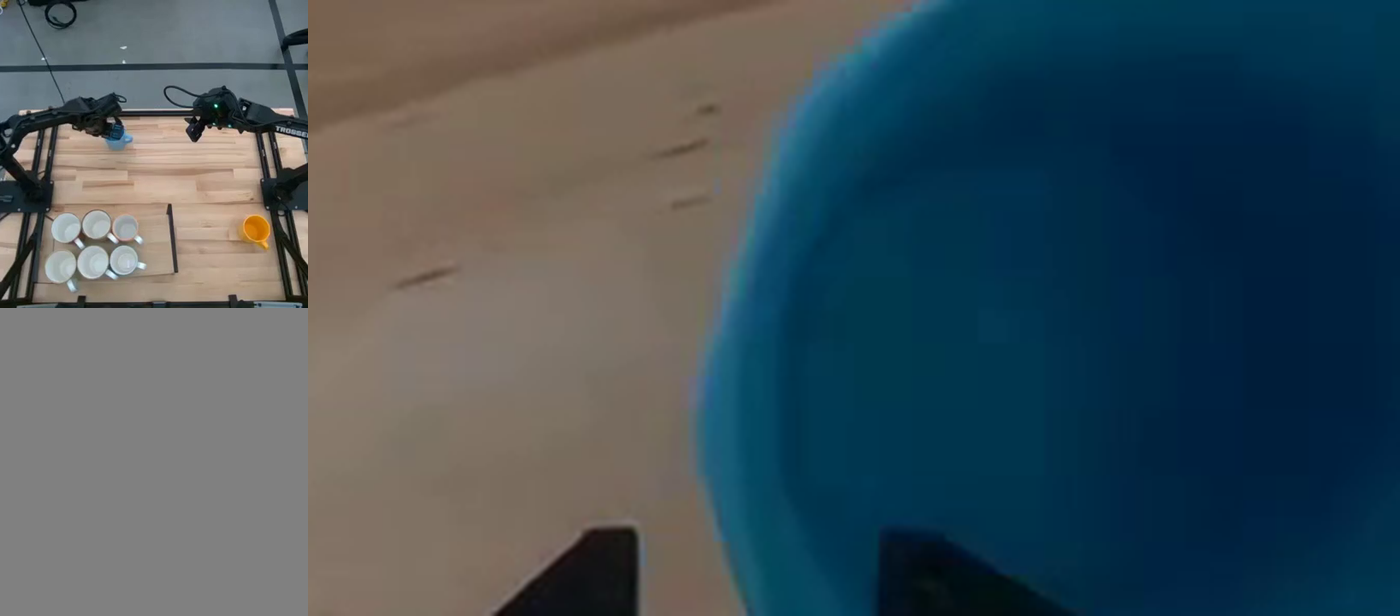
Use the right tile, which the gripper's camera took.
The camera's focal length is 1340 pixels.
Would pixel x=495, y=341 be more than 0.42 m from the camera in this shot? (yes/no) No
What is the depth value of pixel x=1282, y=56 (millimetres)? 141 mm
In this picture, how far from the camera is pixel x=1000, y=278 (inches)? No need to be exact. 7 in
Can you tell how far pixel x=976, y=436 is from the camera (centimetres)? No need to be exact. 19 cm
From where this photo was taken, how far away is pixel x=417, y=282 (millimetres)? 200 mm
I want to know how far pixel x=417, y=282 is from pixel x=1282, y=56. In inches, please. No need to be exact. 5 in
